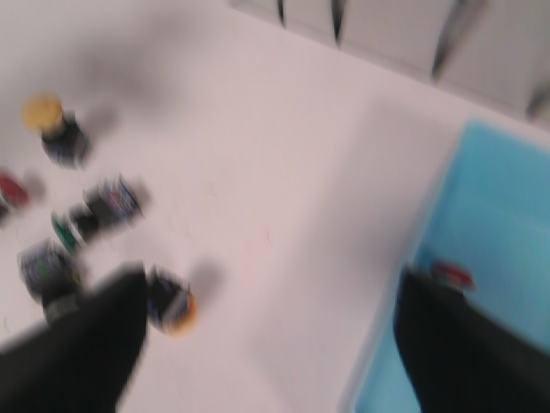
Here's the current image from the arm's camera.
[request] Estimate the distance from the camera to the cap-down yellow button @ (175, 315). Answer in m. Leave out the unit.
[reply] 0.352
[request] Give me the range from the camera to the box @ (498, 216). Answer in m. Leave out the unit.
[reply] 0.445
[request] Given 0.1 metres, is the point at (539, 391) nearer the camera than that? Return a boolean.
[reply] True
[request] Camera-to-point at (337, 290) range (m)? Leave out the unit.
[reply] 0.421
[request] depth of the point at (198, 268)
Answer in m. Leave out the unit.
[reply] 0.426
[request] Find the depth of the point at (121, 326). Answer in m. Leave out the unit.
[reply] 0.096
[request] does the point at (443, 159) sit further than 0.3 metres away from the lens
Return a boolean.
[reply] True
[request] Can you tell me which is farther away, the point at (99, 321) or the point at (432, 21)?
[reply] point at (432, 21)
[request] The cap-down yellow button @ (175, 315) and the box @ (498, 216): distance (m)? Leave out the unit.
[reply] 0.339
